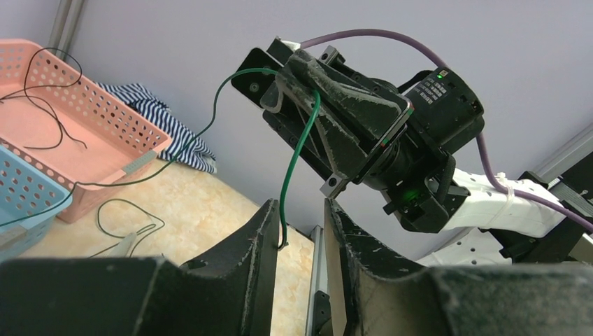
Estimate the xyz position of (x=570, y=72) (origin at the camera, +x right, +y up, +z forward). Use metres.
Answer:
(0.550, 0.195, 0.611)

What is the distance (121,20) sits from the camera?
2.126 feet

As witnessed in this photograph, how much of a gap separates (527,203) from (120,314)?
436 millimetres

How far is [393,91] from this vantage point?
192 mm

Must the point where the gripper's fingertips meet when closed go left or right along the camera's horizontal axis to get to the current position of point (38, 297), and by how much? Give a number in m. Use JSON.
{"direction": "left", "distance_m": 0.028}

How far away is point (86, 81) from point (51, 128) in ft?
0.327

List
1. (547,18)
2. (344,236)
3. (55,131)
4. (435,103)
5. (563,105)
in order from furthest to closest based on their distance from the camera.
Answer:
(563,105), (547,18), (55,131), (435,103), (344,236)

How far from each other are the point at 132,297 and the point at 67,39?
33.67 inches

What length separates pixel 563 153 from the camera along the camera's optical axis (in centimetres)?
67.4

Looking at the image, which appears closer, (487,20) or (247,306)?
(247,306)

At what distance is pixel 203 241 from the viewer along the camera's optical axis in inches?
21.26

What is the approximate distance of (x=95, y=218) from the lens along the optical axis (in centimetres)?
44.6

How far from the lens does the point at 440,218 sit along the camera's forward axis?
0.293 m

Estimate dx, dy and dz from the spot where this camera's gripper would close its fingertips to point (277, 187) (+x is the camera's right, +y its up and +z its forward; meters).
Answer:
(-0.060, -0.030, 0.632)

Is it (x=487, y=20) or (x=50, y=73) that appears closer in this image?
(x=50, y=73)

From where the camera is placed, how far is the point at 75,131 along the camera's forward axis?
541mm

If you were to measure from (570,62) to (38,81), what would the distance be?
3.344 feet

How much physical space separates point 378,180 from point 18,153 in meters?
0.429

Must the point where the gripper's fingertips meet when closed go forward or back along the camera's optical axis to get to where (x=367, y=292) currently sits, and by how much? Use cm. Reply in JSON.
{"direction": "back", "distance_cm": 9.6}

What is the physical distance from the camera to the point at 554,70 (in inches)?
24.11

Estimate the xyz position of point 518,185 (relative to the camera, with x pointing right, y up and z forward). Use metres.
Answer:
(0.270, -0.021, 0.372)

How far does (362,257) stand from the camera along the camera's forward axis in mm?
80

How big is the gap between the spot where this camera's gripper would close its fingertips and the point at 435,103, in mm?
163

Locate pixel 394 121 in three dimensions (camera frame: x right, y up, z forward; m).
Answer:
(0.054, 0.027, 0.177)

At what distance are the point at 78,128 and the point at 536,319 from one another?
2.230 feet

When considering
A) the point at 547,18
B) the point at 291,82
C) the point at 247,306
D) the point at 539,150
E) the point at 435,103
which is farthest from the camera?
the point at 539,150

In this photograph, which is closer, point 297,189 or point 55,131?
point 55,131
